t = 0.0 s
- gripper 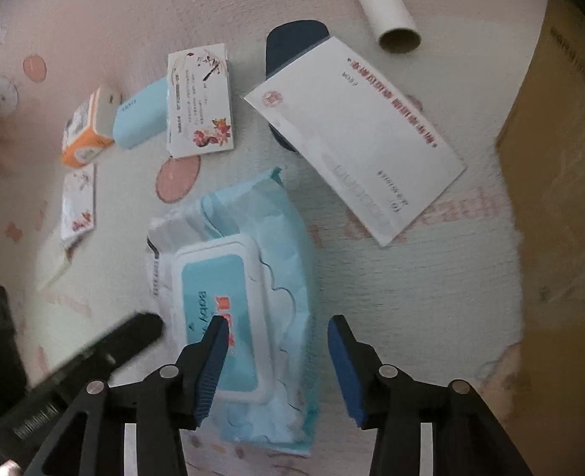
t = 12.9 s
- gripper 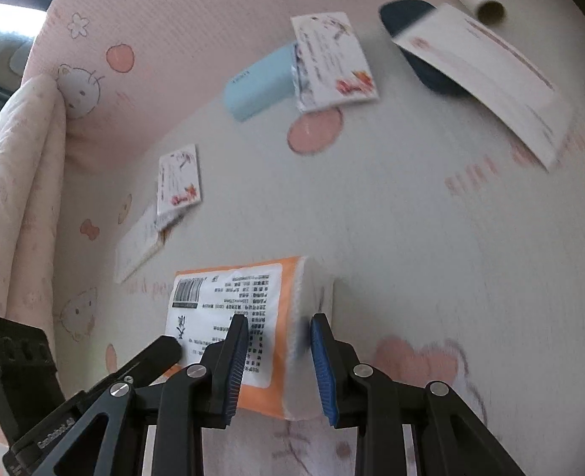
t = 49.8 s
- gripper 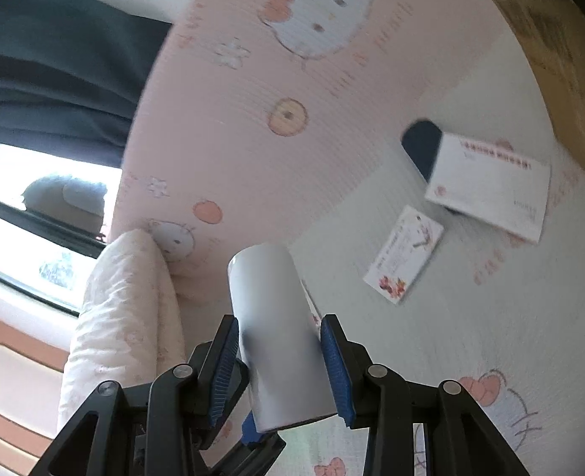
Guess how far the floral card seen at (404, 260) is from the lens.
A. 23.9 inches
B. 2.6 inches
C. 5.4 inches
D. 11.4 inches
D. 11.4 inches
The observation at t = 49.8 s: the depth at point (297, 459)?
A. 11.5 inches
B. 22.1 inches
A. 11.5 inches
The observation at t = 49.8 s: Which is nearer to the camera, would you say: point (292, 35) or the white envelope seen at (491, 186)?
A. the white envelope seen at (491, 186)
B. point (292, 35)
A. the white envelope seen at (491, 186)
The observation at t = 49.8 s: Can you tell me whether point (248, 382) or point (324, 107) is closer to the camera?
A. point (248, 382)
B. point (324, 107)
A. point (248, 382)
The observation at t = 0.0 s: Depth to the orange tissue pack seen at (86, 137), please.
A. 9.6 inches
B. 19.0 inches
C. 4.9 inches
A. 9.6 inches
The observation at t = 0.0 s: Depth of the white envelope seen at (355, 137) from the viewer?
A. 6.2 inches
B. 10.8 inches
A. 6.2 inches
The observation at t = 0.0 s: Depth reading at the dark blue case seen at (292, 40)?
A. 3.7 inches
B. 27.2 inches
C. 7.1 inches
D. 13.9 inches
C. 7.1 inches
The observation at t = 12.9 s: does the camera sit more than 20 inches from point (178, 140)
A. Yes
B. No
B. No
